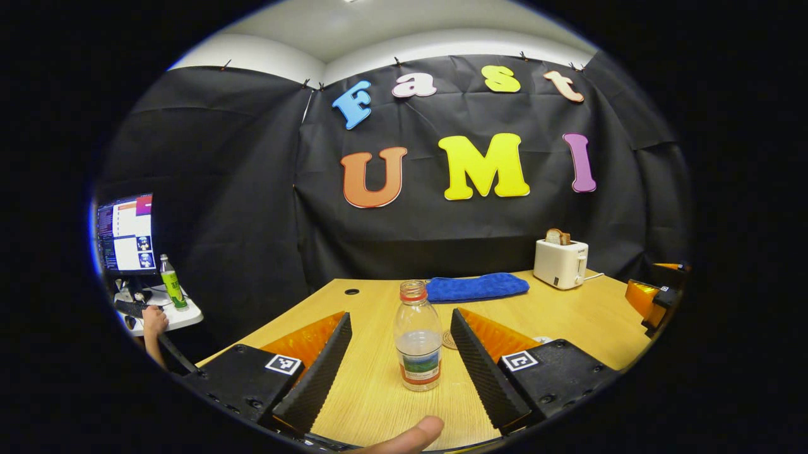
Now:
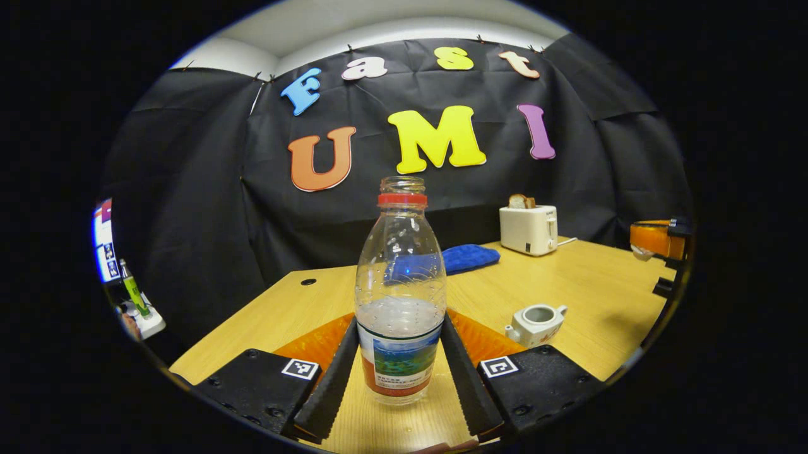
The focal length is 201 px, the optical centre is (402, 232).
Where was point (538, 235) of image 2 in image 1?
[567, 271]
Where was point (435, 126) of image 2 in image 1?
[484, 154]
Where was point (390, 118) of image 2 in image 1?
[440, 143]
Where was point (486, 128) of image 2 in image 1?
[532, 158]
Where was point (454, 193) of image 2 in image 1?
[496, 223]
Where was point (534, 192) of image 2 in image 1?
[572, 224]
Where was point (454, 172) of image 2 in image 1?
[499, 202]
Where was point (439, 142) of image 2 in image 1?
[486, 170]
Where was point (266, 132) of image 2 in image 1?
[318, 143]
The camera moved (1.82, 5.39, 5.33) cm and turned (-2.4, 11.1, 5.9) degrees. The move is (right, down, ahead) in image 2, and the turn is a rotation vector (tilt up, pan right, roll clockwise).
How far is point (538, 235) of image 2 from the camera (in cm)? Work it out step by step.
Match in image 1: (567, 271)
Lens distortion: too large to triangulate
Estimated depth: about 47.2 cm
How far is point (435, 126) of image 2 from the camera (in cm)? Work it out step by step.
Match in image 1: (484, 154)
Lens distortion: too large to triangulate
Estimated depth: about 64.5 cm
